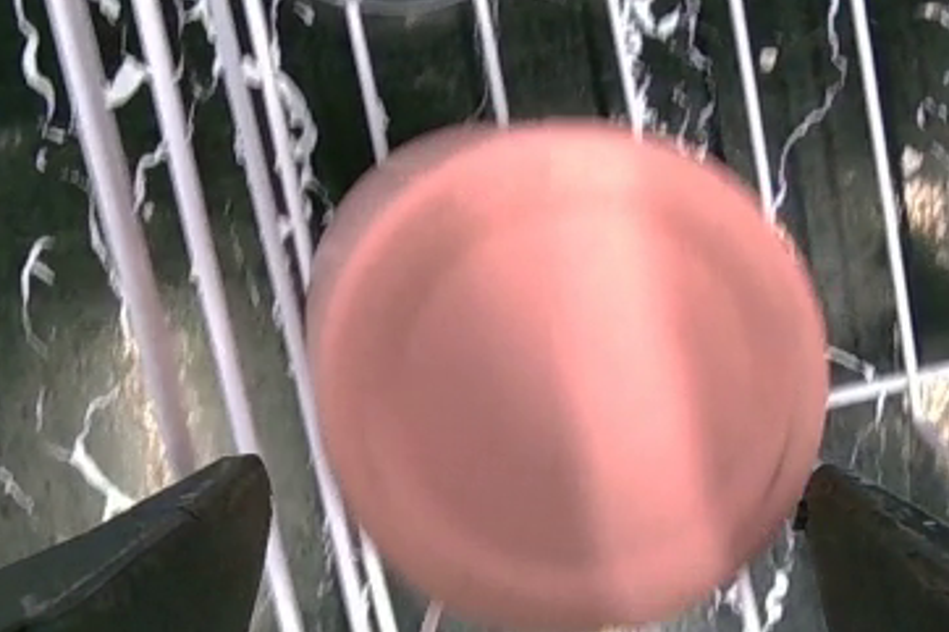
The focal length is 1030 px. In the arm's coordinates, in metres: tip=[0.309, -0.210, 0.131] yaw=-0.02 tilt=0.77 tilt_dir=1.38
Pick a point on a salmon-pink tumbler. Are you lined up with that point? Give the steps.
Salmon-pink tumbler: at (562, 371)
Spot straight below the gripper: (541, 490)
Offset right in the picture ≈ -0.003 m
Offset up in the picture ≈ 0.022 m
Picture right, in the arm's axes = (cos(yaw), sin(yaw)) = (cos(-0.02), sin(-0.02)) = (1.000, -0.020)
Picture up, in the arm's axes = (-sin(yaw), cos(yaw)) = (0.020, 1.000)
Move = offset right · picture right + offset up · picture up = -0.003 · (1.000, -0.020) + 0.022 · (0.020, 1.000) = (-0.003, 0.022) m
Target = tip + move = (0.309, -0.210) + (-0.003, 0.022) = (0.306, -0.188) m
Length of the move = √((-0.003)² + 0.022²) = 0.022 m
Lined up (within 0.02 m)? 0.022 ≥ 0.02, so no
